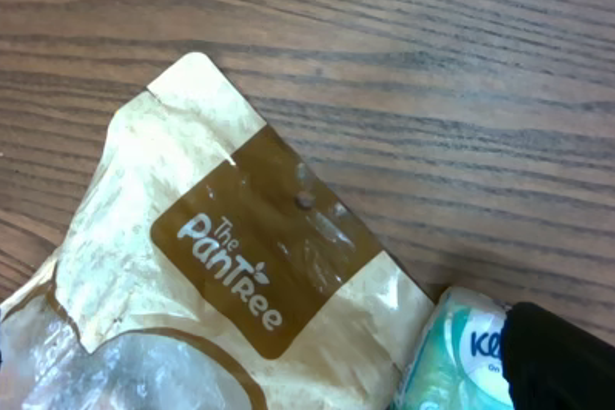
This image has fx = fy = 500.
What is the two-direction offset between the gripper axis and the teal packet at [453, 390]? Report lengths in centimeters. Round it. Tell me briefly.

It's 7 centimeters right and 8 centimeters down.

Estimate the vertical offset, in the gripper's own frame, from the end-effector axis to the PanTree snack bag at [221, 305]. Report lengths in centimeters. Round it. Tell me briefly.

It's 6 centimeters down in the gripper's frame.

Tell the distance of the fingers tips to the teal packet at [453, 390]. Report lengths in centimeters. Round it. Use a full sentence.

The straight-line distance between the gripper tips and the teal packet at [453, 390] is 11 centimeters.

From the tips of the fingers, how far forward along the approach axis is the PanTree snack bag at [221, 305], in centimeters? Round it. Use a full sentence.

The along-axis distance from the fingertips to the PanTree snack bag at [221, 305] works out to 7 centimeters.

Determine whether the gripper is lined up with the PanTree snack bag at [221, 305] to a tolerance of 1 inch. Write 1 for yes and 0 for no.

0

